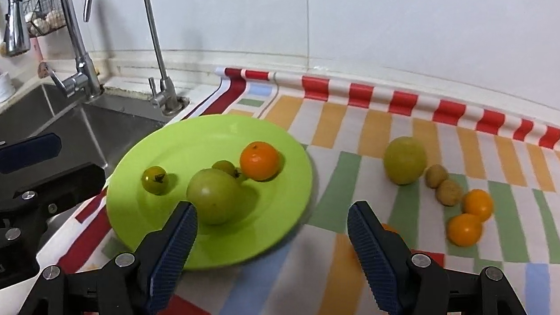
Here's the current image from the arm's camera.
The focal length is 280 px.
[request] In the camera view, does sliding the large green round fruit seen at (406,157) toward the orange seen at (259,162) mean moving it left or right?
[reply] Left
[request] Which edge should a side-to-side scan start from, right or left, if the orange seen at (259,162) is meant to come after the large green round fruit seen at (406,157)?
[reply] Right
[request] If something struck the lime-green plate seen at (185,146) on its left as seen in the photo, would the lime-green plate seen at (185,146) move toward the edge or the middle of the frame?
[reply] The middle
